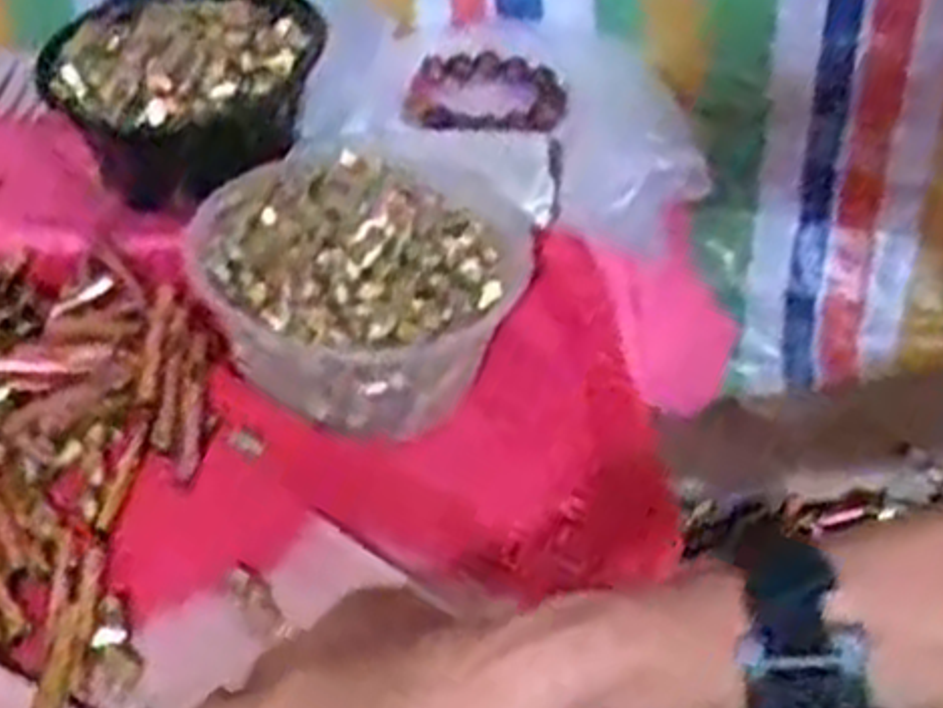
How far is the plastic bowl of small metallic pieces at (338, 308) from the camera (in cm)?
77.3
